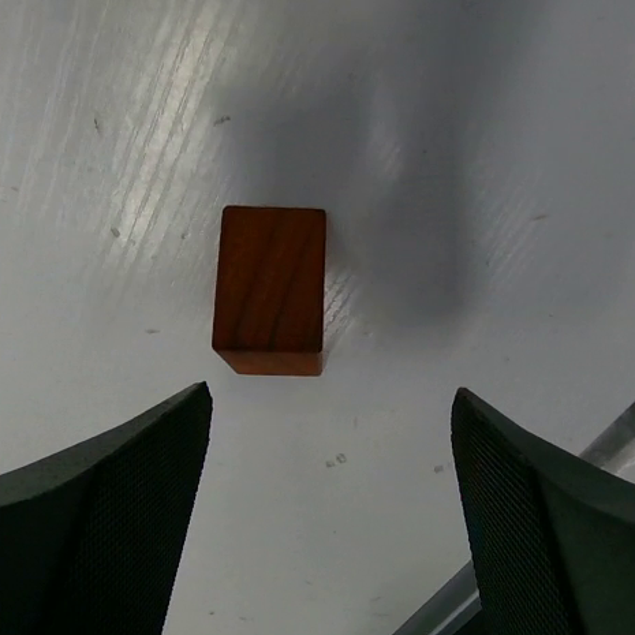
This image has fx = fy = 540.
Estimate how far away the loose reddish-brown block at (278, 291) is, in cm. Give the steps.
Real size ≈ 2.9 cm
Edge pixels: (216, 289), (324, 293)
Size in the image = √((324 − 216)² + (293 − 289)²) = 108 px
Depth = focal length × real size / size in the image = 540 × 2.9 / 108 = 14.5 cm
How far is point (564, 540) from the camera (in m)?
0.07
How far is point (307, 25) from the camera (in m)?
0.13
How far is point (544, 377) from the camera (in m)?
0.19
